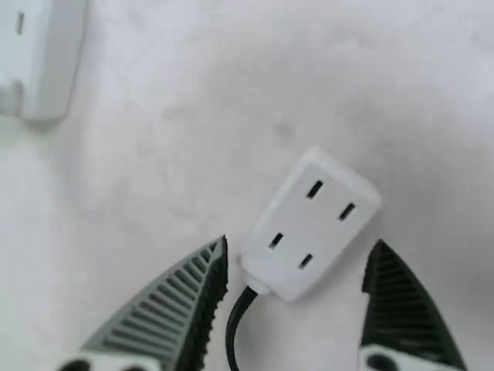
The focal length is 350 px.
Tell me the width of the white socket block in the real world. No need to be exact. 0.03 metres
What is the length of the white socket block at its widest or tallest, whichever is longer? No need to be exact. 0.06 metres
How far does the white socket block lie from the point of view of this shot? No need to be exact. 0.13 metres
